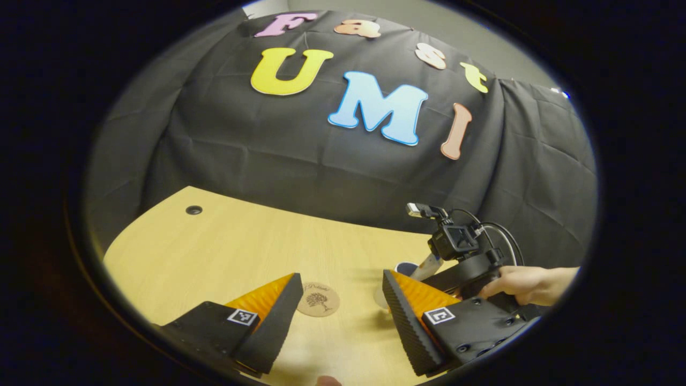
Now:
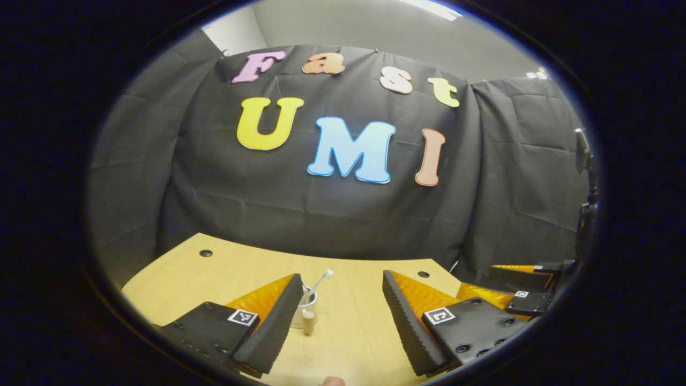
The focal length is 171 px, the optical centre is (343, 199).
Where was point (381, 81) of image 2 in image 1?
[417, 53]
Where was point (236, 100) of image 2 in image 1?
[256, 50]
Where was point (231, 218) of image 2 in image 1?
[230, 170]
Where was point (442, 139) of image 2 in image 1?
[469, 117]
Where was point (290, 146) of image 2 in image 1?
[311, 94]
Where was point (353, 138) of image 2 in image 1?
[384, 95]
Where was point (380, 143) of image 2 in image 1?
[411, 106]
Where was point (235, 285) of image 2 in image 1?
[230, 251]
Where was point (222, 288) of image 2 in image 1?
[214, 254]
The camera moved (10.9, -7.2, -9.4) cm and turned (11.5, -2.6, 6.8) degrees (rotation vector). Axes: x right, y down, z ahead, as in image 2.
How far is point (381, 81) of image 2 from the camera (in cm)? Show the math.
Match in image 1: (417, 53)
Lens distortion: too large to triangulate
Depth by eye ~ 81.4 cm
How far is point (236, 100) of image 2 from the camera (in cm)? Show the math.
Match in image 1: (256, 50)
Lens distortion: too large to triangulate
Depth by eye ~ 70.6 cm
